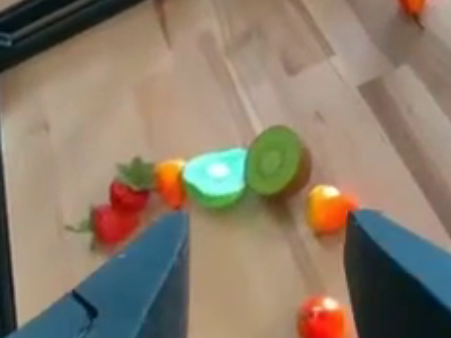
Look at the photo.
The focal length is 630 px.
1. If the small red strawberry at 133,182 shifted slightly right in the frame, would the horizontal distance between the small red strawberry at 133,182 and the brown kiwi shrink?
Yes
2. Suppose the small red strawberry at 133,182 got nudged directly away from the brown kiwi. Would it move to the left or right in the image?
Left
